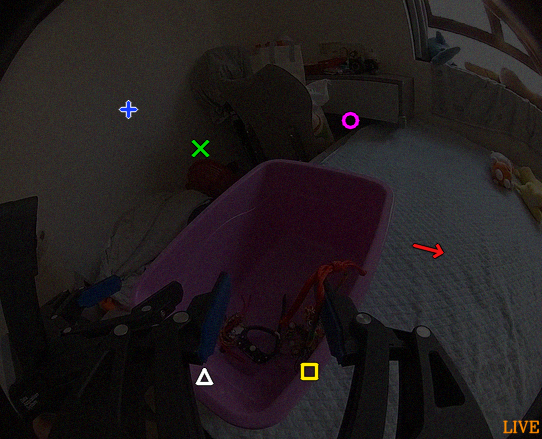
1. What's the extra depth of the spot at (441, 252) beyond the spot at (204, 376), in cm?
about 17.9cm
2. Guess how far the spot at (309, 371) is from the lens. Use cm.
about 14.0cm
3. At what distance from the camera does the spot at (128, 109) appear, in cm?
about 74.8cm
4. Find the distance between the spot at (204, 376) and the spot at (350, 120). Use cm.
about 111.1cm
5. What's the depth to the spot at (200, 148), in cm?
about 114.2cm
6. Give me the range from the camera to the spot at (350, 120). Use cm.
about 88.9cm
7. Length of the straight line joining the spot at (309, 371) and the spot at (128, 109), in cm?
about 123.9cm
